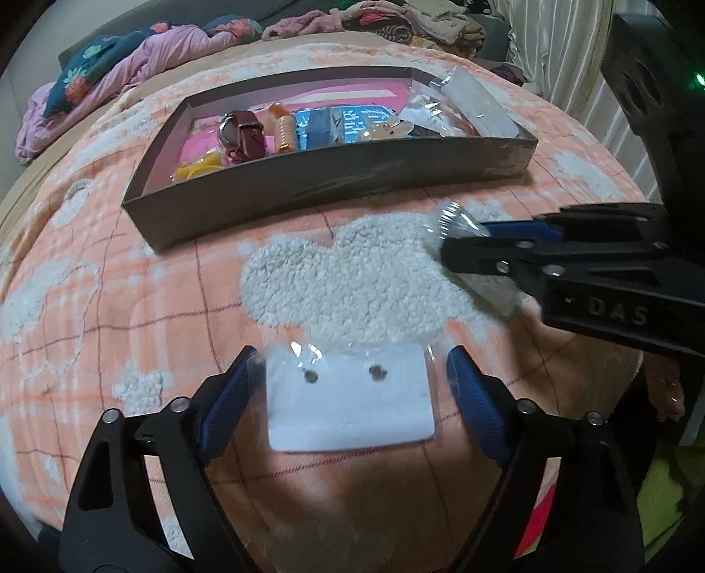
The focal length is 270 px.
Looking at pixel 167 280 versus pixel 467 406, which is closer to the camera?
pixel 467 406

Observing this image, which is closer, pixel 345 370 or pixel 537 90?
pixel 345 370

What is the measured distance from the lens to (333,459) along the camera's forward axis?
0.301ft

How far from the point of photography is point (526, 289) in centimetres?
8.8

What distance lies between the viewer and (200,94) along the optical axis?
0.229 m

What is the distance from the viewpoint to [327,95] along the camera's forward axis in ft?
0.893

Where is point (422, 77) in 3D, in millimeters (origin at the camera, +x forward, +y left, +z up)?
(278, -94, 271)

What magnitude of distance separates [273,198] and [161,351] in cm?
10.2

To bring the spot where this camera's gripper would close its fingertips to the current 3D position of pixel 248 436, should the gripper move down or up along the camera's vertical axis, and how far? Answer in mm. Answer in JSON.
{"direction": "down", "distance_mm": 30}

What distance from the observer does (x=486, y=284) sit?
124 millimetres

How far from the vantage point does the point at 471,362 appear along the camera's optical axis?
0.318 feet

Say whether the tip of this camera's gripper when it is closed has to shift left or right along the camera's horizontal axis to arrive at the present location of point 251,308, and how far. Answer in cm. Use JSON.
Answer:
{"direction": "left", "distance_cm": 4.8}

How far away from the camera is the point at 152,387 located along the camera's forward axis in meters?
0.097

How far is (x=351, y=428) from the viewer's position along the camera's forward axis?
9.2 cm

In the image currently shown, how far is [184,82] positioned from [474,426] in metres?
0.792

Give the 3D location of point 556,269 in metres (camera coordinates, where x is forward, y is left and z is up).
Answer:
(0.068, -0.065, 0.003)

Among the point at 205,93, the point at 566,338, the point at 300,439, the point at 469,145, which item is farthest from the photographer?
the point at 205,93

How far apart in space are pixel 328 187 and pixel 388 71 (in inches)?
10.58

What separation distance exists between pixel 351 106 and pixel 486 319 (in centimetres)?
25.3

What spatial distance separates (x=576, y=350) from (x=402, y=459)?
0.119m

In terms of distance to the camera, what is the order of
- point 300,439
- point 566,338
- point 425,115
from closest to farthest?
point 300,439
point 566,338
point 425,115

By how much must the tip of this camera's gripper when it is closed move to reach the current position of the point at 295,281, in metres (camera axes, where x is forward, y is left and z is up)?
(0.003, 0.028, 0.034)

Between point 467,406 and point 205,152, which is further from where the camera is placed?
point 205,152

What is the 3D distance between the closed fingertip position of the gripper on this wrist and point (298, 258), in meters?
0.055

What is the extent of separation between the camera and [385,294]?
13.3 centimetres

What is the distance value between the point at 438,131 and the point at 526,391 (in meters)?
0.194

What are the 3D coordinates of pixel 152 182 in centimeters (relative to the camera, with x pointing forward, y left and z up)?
(14.5, 14.1, 7.0)
